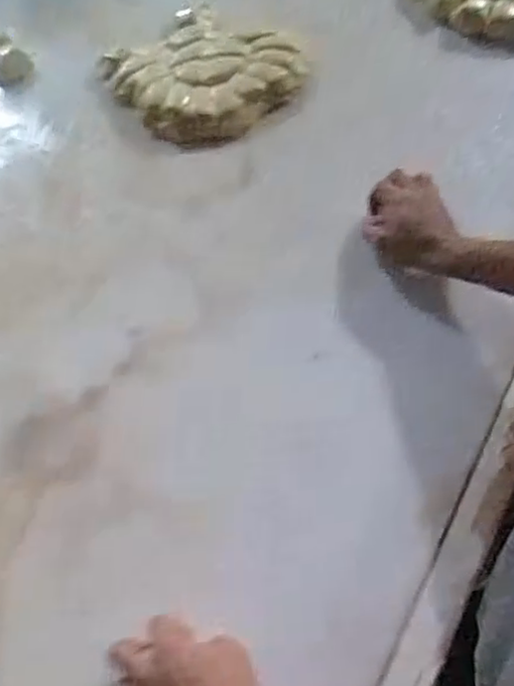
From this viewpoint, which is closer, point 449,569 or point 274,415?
point 449,569

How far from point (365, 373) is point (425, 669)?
0.256m

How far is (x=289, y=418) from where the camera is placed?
25.20 inches

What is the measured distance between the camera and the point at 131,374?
0.647 metres

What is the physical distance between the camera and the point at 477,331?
648 mm

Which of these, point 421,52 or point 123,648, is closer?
point 123,648

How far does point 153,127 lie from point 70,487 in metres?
0.438

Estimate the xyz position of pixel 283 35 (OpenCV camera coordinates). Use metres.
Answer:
(0.032, -0.374, 0.846)

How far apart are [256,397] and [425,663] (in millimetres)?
263

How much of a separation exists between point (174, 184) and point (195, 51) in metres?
0.181

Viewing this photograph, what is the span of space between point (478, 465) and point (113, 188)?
489mm

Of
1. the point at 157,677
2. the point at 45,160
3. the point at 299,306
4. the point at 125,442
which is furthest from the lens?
the point at 45,160

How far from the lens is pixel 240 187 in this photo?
0.818 meters

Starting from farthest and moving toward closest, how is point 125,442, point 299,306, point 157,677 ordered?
point 299,306 > point 125,442 > point 157,677

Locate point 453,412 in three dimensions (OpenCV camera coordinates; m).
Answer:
(0.182, 0.065, 0.637)

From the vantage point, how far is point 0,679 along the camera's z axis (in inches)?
20.92

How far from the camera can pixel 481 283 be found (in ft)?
2.155

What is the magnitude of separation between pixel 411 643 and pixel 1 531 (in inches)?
13.63

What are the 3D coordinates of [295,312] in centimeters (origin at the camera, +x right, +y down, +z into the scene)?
(3.8, -3.0, 68.9)

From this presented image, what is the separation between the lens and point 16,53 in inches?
34.64

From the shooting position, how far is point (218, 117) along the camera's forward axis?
0.810 metres

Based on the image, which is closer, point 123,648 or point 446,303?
point 123,648

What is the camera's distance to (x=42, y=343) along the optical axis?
703 millimetres
